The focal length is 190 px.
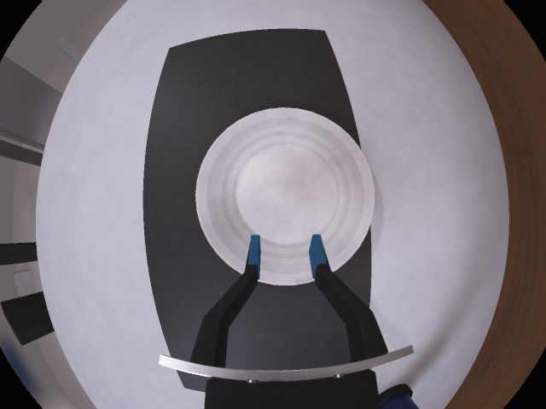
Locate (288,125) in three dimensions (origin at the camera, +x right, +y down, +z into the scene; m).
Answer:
(0.017, -0.083, 0.189)

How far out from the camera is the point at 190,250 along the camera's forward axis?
19.4 centimetres

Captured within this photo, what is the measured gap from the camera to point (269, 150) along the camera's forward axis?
197 millimetres

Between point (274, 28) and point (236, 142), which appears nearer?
point (236, 142)

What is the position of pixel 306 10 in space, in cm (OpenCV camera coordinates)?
(6.4, -36.6, 22.4)

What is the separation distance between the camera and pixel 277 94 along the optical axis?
8.13 inches

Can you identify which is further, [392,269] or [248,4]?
[248,4]

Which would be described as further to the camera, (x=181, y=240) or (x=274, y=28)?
(x=274, y=28)

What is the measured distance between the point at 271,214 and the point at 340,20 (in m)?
0.378

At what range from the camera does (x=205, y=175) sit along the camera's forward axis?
0.593 feet

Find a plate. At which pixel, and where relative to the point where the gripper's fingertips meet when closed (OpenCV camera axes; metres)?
[285, 192], offset (0.003, -0.040, 0.059)

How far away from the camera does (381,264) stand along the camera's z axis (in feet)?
0.631

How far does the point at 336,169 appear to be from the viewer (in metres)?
0.192

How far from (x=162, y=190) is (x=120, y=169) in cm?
8.7

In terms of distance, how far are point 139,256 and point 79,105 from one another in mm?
371

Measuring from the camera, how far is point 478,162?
0.659 feet

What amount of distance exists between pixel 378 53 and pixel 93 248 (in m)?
0.554

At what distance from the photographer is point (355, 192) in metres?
0.184
